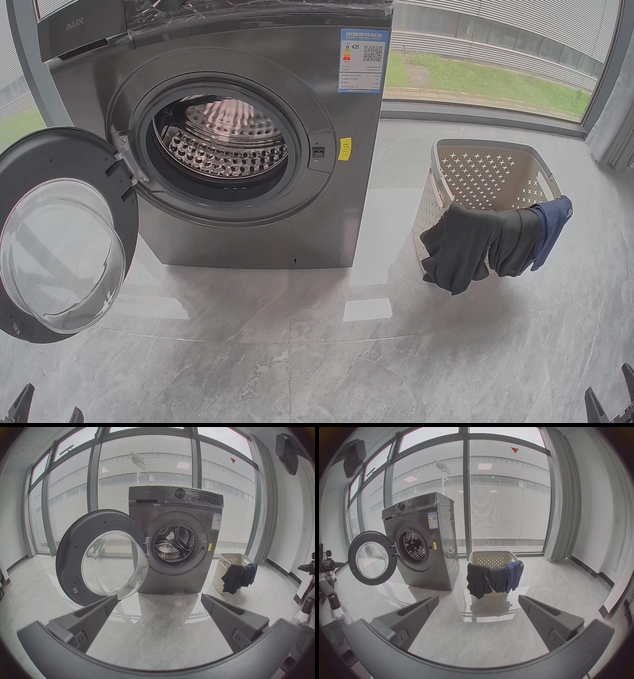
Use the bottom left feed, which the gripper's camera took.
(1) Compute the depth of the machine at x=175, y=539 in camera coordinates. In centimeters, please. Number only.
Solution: 61.0
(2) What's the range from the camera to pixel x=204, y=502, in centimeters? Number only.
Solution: 43.6
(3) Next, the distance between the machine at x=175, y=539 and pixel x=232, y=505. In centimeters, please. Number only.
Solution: 145.4
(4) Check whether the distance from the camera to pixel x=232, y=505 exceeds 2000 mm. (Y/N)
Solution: N.
